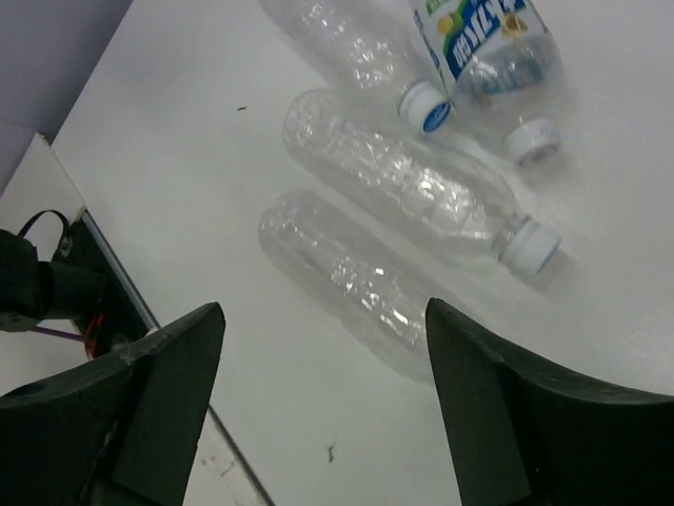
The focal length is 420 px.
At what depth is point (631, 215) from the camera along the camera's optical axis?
0.250m

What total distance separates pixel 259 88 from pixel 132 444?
0.386 metres

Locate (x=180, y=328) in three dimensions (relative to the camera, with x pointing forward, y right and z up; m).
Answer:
(0.115, -0.044, -0.020)

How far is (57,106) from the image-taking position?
59.2 centimetres

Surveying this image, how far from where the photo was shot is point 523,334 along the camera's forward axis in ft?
0.886

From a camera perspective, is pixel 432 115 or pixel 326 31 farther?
pixel 326 31

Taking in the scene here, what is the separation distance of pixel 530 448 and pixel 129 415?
0.076 m

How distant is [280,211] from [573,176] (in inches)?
7.87

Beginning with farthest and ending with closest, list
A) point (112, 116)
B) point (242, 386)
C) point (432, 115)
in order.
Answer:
point (112, 116) → point (242, 386) → point (432, 115)

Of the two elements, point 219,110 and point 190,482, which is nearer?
point 190,482

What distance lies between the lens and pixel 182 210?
0.441 metres

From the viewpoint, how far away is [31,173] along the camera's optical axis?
59.7cm

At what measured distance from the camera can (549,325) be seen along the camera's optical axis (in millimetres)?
264

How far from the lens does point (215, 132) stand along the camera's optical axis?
1.419 feet

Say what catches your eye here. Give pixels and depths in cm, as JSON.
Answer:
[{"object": "blue-and-white label", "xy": [484, 42], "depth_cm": 24.2}, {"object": "black rail", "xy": [116, 295], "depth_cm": 46.3}, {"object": "white cap", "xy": [531, 248], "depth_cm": 23.4}]

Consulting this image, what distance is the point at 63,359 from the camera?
1.662 ft

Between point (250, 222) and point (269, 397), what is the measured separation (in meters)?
0.159

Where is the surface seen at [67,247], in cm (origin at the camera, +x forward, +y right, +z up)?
(52.1, -34.3, 1.1)
